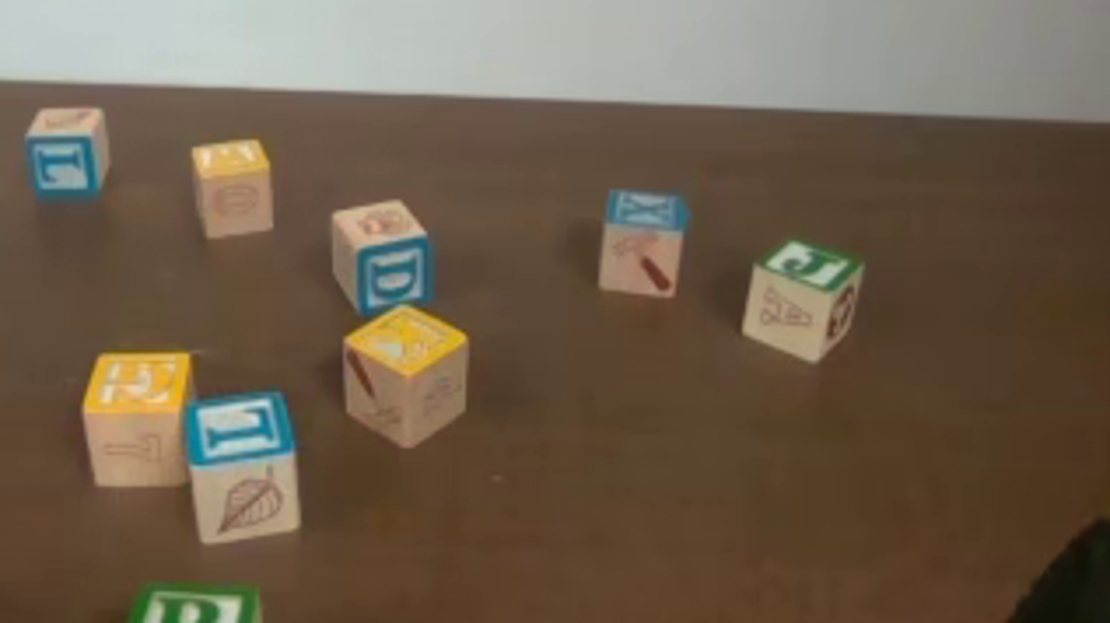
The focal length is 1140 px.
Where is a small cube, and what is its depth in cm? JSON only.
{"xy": [807, 281], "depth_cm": 40.7}
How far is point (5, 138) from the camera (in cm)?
58.8
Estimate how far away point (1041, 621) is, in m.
0.09
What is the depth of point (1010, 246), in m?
0.48
